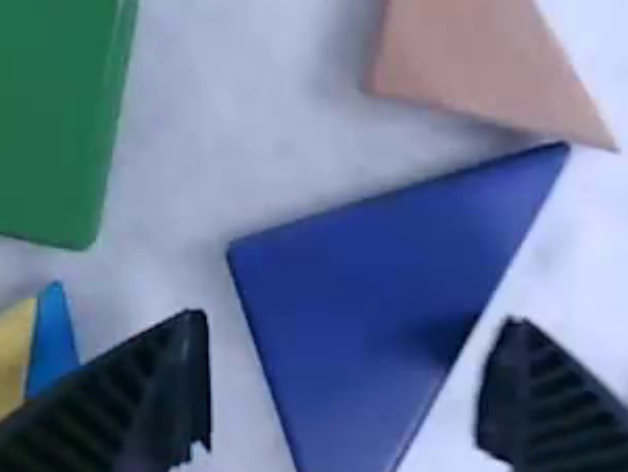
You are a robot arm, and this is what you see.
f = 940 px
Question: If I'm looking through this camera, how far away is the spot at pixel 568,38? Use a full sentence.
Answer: The spot at pixel 568,38 has a depth from the camera of 12.7 centimeters.

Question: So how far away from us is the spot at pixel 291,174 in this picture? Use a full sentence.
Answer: The camera depth at the spot at pixel 291,174 is 12.9 centimeters.

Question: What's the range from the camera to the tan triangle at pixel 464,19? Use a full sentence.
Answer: Judging by eye, the tan triangle at pixel 464,19 is 12.0 centimeters from the camera.

